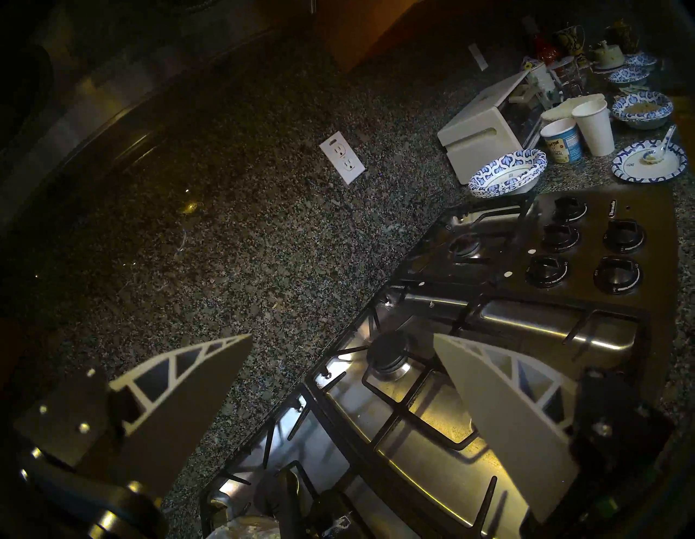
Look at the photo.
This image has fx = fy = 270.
Query: Point (x=344, y=52) — depth?
Result: roughly 0.560 m
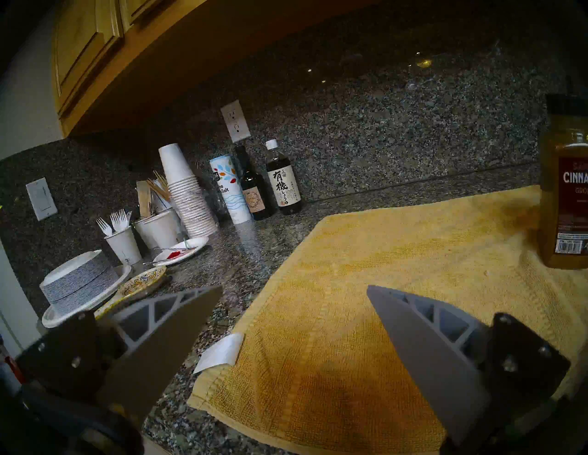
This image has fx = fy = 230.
Query: Point (x=263, y=156) — depth?
Result: roughly 0.669 m
